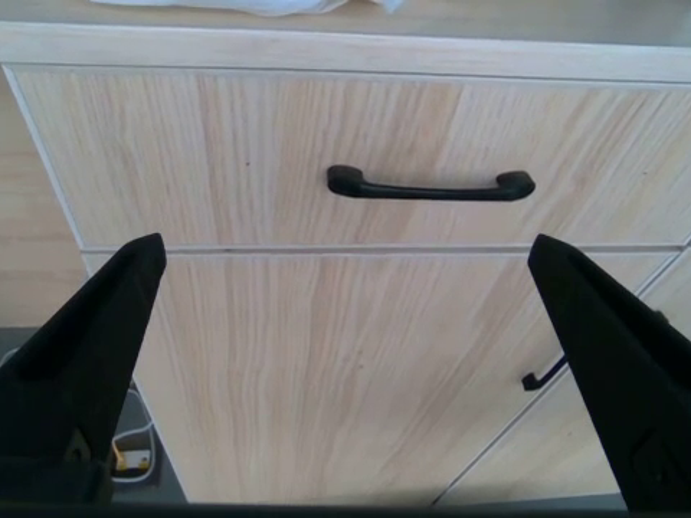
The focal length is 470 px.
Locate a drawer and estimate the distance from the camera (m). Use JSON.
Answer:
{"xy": [259, 158], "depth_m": 0.281}

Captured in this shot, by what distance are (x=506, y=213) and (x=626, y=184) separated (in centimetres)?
8.6

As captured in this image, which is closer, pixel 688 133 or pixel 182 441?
pixel 688 133

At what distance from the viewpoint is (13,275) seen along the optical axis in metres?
0.934

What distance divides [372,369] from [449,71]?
0.306m

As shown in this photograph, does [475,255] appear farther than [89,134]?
Yes

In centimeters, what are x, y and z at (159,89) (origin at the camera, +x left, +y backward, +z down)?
(9.6, -23.7, -8.7)

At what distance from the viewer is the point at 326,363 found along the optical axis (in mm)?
456

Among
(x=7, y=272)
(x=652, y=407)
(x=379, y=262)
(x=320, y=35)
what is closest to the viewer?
(x=652, y=407)

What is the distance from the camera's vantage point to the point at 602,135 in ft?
0.997

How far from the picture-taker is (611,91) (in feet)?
0.910

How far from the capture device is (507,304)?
416 mm

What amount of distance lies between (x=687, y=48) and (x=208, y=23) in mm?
250

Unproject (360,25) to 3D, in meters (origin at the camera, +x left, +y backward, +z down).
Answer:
(-0.007, -0.224, -0.111)

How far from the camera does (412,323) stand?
0.421 m

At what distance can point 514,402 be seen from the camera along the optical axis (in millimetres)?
570

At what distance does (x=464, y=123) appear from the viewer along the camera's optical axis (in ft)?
0.917

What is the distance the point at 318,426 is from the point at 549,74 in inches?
17.81
